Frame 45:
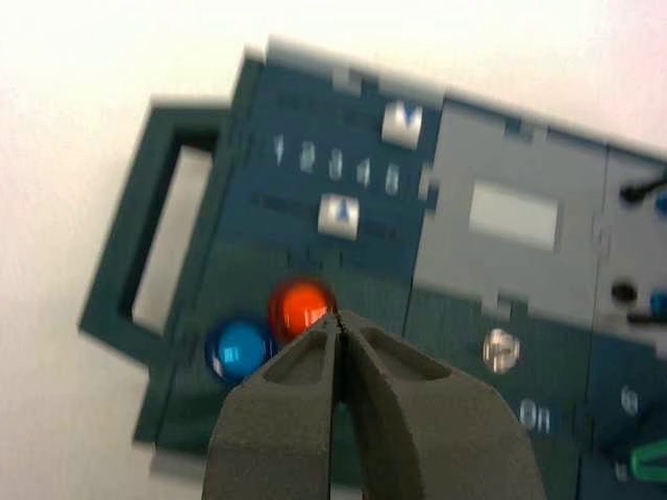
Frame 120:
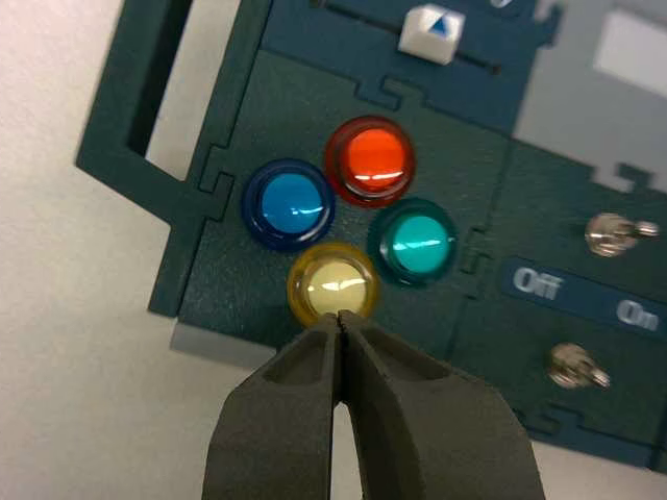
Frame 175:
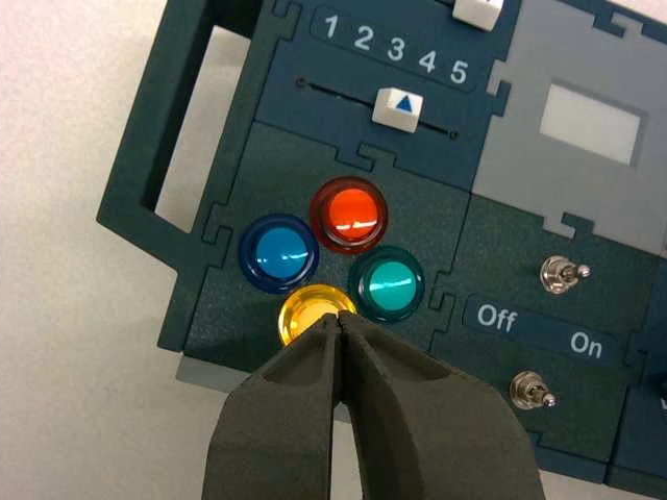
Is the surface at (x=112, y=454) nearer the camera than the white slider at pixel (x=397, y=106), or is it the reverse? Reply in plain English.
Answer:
Between the surface at (x=112, y=454) and the white slider at pixel (x=397, y=106), the one more in the foreground is the white slider at pixel (x=397, y=106).
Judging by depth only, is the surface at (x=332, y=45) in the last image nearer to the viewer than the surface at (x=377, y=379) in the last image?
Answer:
No.
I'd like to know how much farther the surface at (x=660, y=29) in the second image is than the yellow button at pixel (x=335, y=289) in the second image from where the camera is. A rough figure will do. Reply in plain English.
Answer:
The offset in depth of the surface at (x=660, y=29) in the second image relative to the yellow button at pixel (x=335, y=289) in the second image is 1 inch.
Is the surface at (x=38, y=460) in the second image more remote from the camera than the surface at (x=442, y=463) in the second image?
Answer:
Yes.
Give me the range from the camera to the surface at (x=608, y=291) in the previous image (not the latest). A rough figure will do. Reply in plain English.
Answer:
The estimated depth of the surface at (x=608, y=291) in the previous image (not the latest) from the camera is 7 inches.
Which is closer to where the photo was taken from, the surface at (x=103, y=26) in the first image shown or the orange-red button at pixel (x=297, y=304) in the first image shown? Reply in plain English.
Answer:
Comparing the surface at (x=103, y=26) in the first image shown and the orange-red button at pixel (x=297, y=304) in the first image shown, the smaller distance from the camera belongs to the orange-red button at pixel (x=297, y=304) in the first image shown.
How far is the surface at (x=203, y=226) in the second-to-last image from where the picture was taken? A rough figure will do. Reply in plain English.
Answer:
The surface at (x=203, y=226) in the second-to-last image is at a depth of 6 inches.
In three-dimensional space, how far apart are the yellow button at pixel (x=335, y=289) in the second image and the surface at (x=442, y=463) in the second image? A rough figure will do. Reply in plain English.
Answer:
distance from the yellow button at pixel (x=335, y=289) in the second image to the surface at (x=442, y=463) in the second image is roughly 3 inches
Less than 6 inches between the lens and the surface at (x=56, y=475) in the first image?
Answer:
No.
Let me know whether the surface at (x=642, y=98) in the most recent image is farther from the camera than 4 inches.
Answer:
Yes.
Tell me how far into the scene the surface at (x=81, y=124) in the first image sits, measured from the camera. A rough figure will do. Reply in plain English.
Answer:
The surface at (x=81, y=124) in the first image lies at roughly 11 inches from the camera.
